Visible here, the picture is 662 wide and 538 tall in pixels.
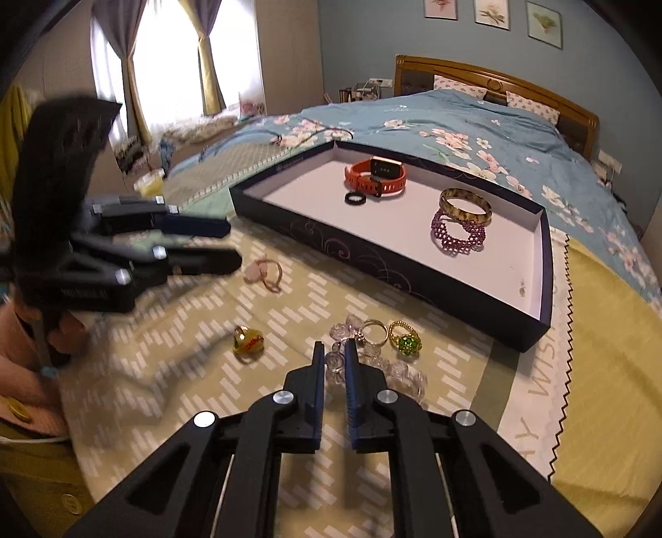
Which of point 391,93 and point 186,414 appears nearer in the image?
point 186,414

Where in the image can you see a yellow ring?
(249, 344)

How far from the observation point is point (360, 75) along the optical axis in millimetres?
1934

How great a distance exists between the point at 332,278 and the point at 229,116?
2441 millimetres

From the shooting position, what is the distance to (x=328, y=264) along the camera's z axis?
0.198m

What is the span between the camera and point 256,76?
67.74 inches

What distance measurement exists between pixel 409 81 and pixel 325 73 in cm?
109.6

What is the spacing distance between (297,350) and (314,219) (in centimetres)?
9.5

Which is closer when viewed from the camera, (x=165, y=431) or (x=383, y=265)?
(x=165, y=431)

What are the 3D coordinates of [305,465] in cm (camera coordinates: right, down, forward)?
(-1.4, 8.9, 10.4)

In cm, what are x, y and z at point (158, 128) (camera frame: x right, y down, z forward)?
(-160.4, -145.3, 158.5)

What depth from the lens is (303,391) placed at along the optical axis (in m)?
0.084

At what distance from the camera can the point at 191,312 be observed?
17.1 cm

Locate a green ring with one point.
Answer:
(406,340)

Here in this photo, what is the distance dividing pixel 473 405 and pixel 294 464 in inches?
4.01

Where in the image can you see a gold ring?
(374, 331)

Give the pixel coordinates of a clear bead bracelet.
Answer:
(385,367)

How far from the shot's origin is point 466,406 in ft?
0.383

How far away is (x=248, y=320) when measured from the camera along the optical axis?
0.165m

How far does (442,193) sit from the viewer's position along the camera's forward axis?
0.815ft

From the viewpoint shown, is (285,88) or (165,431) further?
(285,88)
